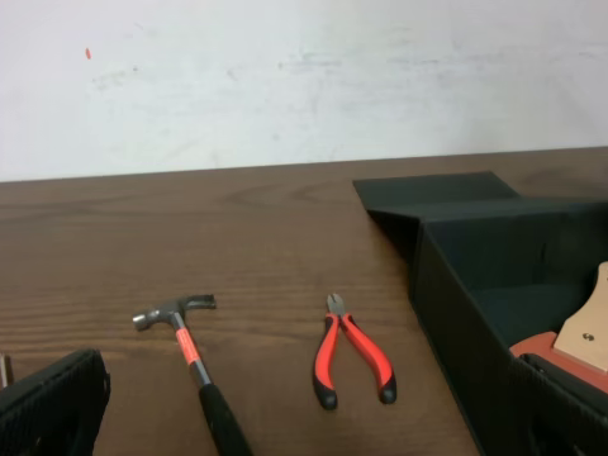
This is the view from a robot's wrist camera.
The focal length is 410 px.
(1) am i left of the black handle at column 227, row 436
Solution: No.
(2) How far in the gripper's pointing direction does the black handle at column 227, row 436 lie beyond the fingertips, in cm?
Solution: Approximately 9.7 cm.
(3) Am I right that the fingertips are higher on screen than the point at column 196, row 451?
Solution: Yes.
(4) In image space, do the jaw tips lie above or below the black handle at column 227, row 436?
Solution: Above.
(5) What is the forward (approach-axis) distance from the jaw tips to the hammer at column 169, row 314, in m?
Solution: Approximately 0.201 m.
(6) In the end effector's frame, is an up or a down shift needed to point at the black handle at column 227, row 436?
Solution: Down.
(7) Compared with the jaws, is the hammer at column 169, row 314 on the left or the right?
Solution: Left.
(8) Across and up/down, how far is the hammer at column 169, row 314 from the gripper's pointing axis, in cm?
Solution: 11.5 cm left, 14.0 cm down.
